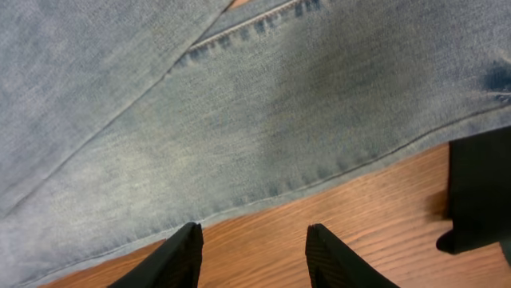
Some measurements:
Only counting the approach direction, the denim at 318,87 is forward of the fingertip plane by 4.7 in.
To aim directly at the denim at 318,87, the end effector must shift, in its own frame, up.
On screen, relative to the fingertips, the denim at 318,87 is higher.
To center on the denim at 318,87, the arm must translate right.
